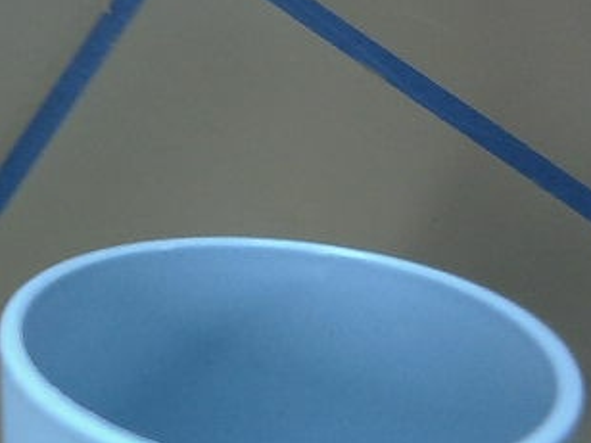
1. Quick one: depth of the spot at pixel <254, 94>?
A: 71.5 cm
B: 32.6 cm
B
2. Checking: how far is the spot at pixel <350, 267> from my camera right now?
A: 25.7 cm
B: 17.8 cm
B
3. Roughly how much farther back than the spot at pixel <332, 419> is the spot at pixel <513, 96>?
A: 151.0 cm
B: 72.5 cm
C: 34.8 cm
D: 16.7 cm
D
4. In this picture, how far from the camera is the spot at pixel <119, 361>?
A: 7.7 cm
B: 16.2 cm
B
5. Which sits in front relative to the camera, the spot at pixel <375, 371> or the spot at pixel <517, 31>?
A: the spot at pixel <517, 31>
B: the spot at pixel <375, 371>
B
